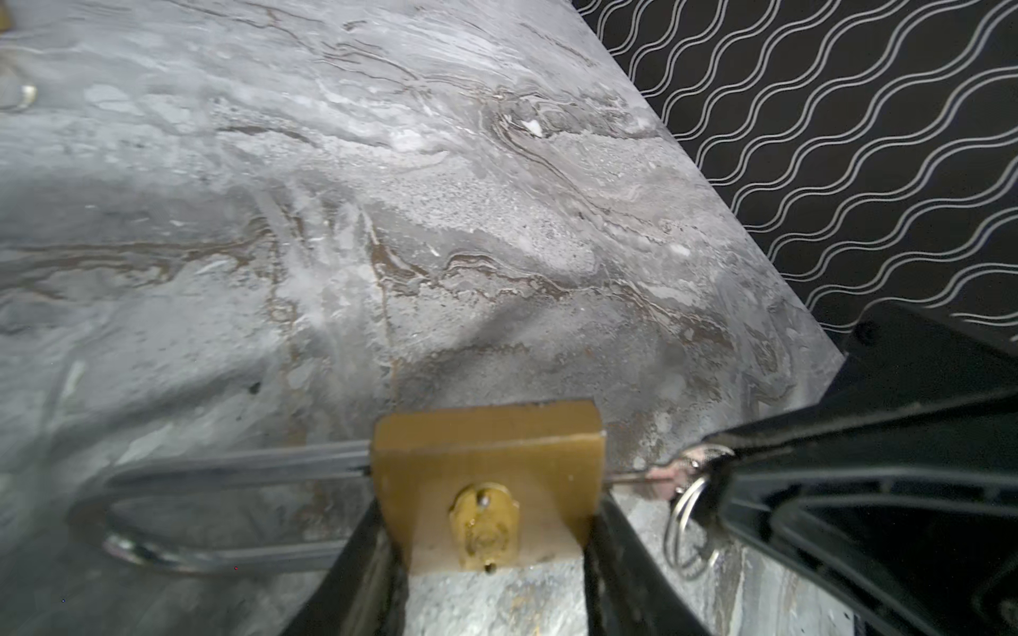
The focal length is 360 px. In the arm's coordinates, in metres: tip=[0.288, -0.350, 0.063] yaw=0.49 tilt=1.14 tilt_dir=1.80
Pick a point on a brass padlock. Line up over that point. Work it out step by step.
Brass padlock: pixel (484, 445)
Spot straight below the gripper: (497, 503)
Offset right in the image ≈ -0.020 m
Offset up in the image ≈ 0.005 m
Image right, in the arm's axes = (cos(yaw), sin(yaw)) = (cos(0.49), sin(0.49)) = (0.882, 0.471)
Image up, in the arm's axes = (-sin(yaw), cos(yaw)) = (-0.471, 0.882)
Move = offset right × image right + offset up × image up = -0.020 × (0.882, 0.471) + 0.005 × (-0.471, 0.882) = (-0.020, -0.005) m
Target = tip + move = (0.288, -0.350) + (-0.020, -0.005) = (0.268, -0.355) m
Distance to move = √((-0.020)² + (-0.005)²) = 0.021 m
Already lined up (within 0.02 m)? 0.021 ≥ 0.02, so no
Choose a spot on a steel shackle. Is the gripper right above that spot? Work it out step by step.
Steel shackle: pixel (182, 555)
Spot straight below the gripper: (497, 503)
Offset right in the image ≈ -0.069 m
Offset up in the image ≈ -0.010 m
Image right, in the arm's axes = (cos(yaw), sin(yaw)) = (cos(0.49), sin(0.49)) = (0.882, 0.471)
Image up, in the arm's axes = (-sin(yaw), cos(yaw)) = (-0.471, 0.882)
Move = offset right × image right + offset up × image up = -0.069 × (0.882, 0.471) + (-0.010) × (-0.471, 0.882) = (-0.056, -0.041) m
Target = tip + move = (0.288, -0.350) + (-0.056, -0.041) = (0.232, -0.391) m
Distance to move = √((-0.056)² + (-0.041)²) = 0.069 m
Lined up (within 0.02 m)? 0.069 ≥ 0.02, so no
